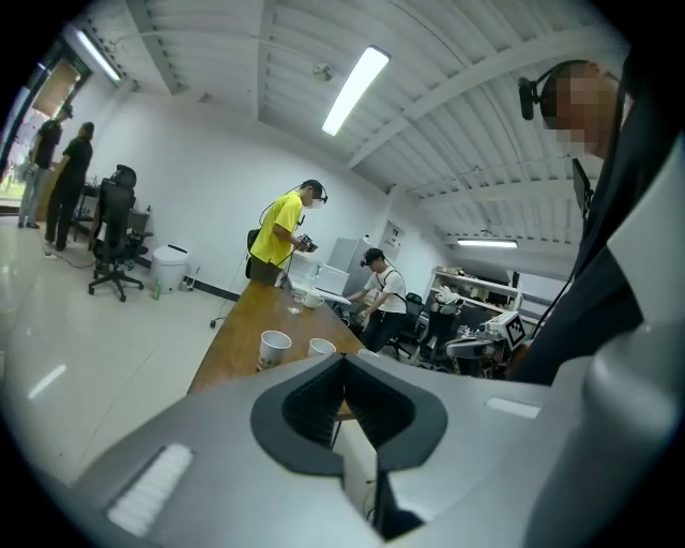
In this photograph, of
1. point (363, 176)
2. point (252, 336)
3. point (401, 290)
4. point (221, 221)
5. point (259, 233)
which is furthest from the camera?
point (363, 176)

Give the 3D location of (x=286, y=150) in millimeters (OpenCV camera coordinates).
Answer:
(-851, -1884, 2096)

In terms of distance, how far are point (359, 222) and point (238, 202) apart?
1.926 meters

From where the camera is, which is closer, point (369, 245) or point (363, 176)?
point (369, 245)

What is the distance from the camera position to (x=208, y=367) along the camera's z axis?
26.2 centimetres

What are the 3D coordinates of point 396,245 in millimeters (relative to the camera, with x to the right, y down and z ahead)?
(1031, -481, 2899)

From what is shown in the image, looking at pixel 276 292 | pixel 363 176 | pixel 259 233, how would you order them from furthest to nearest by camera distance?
pixel 363 176 → pixel 259 233 → pixel 276 292

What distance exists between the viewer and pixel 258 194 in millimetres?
2072

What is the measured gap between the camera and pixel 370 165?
249.3cm

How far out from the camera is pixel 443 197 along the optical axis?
2369 millimetres

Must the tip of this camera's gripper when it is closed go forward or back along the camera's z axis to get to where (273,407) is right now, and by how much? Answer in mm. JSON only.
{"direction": "back", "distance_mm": 52}

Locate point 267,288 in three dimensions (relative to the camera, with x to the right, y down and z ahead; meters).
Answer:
(-0.503, 0.116, 1.038)

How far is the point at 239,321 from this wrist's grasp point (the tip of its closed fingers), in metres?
0.553

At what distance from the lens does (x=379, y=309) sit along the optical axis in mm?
1771

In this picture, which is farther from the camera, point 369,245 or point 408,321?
point 408,321

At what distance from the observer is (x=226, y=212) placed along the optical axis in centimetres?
194.3

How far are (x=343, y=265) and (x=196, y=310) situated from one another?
1.930m

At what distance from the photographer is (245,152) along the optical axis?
1.873 metres

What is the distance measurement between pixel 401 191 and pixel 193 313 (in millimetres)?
3714

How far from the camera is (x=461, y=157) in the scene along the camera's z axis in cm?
152.3

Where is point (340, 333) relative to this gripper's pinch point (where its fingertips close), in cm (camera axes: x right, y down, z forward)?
(-0.9, 25.9, 67.0)

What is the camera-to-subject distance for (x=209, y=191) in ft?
5.848

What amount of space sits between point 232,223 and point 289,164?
1.229 m

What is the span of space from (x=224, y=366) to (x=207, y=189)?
2.603m

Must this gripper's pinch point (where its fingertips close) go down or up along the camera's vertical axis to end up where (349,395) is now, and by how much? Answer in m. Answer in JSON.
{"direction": "down", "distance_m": 0.026}

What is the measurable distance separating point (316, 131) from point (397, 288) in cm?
261.4
